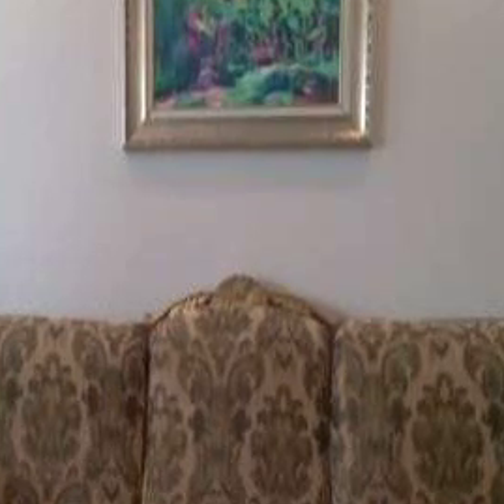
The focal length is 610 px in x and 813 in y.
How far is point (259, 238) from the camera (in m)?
2.019
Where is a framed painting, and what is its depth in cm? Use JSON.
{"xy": [246, 10], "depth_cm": 197.8}
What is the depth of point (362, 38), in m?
1.924
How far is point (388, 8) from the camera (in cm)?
193.8
